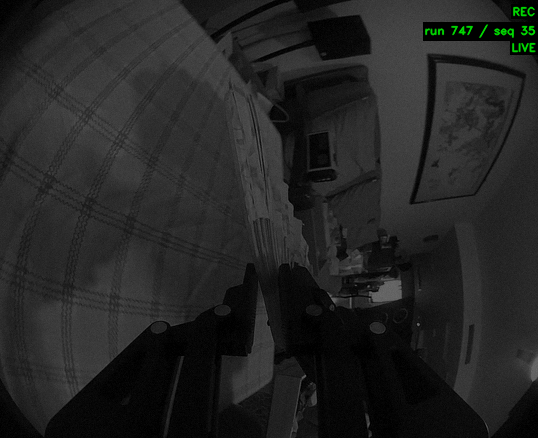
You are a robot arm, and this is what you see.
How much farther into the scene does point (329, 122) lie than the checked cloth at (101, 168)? 703 mm.
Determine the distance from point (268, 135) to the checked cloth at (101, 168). 243 mm.
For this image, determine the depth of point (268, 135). 289 mm.
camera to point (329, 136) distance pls 554 mm.
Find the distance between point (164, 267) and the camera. 120 mm.
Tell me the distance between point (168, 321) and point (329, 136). 590 mm.
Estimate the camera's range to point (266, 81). 767 mm.
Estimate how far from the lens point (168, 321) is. 114 mm.
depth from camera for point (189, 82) 147 mm.
